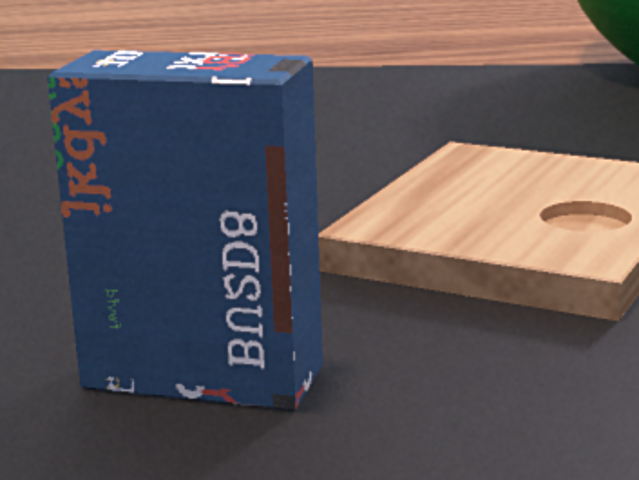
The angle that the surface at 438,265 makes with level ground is 89°.
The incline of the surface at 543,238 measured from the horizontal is 0°.
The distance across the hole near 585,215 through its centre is 22 mm.
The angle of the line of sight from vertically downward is 69°.
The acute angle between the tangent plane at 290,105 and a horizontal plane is 90°.
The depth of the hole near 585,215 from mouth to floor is 3 mm.
